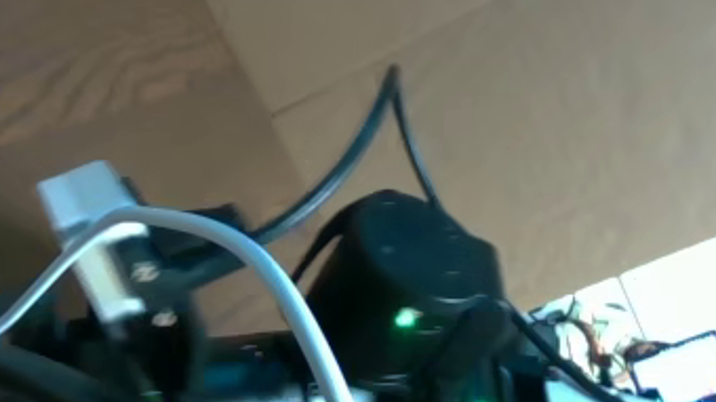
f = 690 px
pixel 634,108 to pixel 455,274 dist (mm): 705
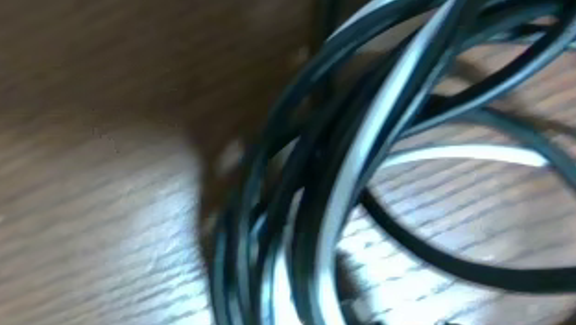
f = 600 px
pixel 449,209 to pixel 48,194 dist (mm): 96
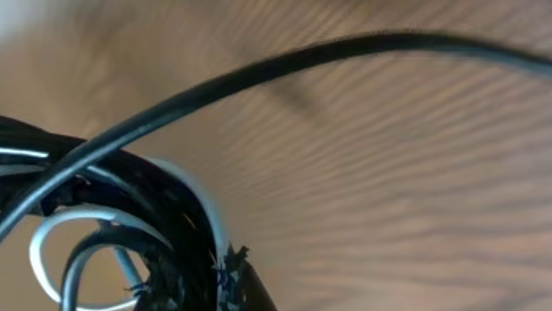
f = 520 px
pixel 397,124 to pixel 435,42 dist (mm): 37
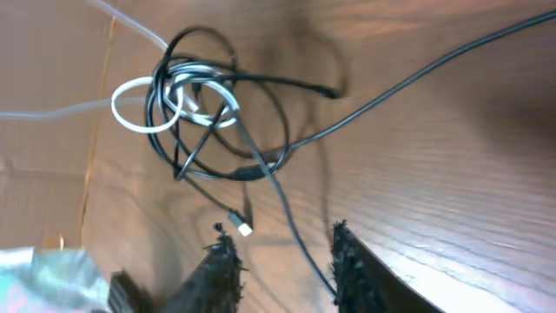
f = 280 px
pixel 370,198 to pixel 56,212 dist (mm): 875
